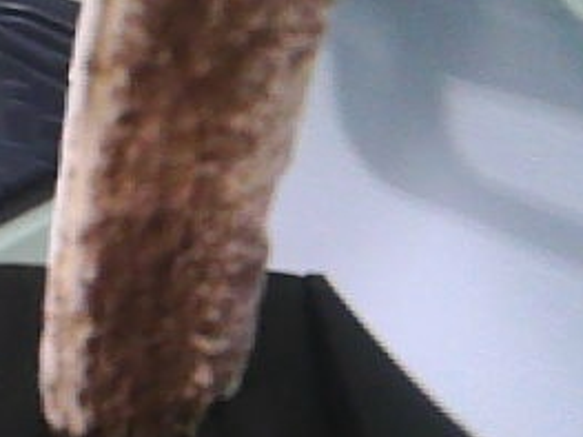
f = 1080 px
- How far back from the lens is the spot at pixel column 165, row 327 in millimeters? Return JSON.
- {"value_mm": 87}
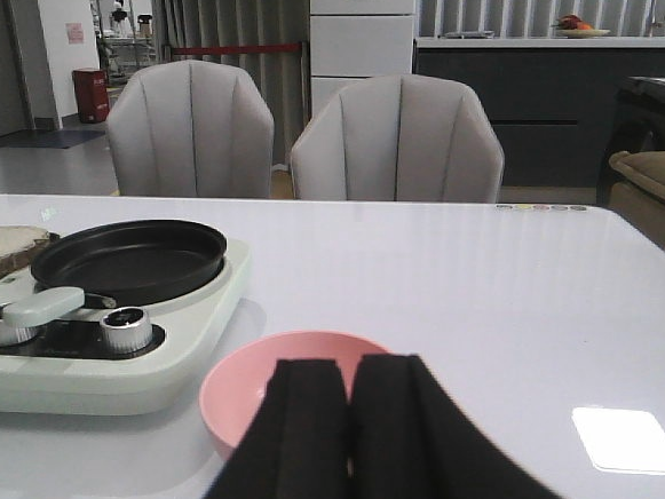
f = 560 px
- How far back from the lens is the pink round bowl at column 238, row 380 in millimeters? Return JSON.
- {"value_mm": 376}
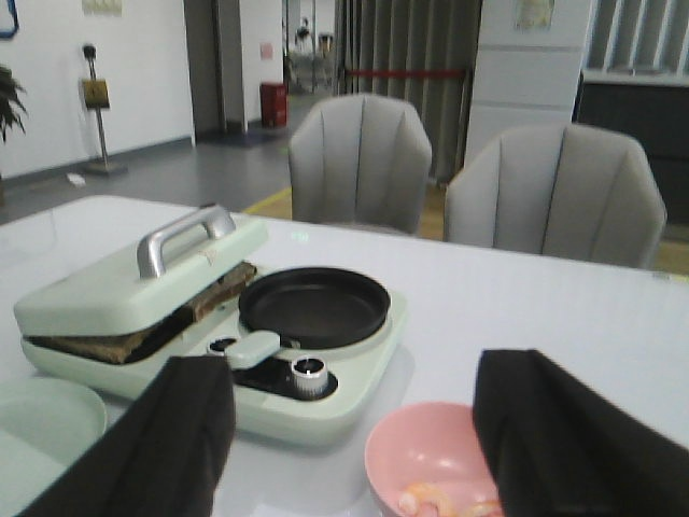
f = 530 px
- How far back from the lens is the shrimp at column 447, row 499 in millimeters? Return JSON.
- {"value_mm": 409}
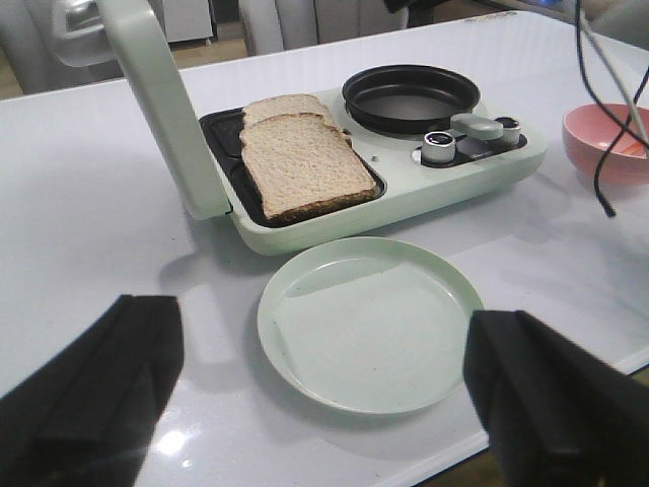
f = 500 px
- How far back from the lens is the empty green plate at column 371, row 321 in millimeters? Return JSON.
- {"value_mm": 417}
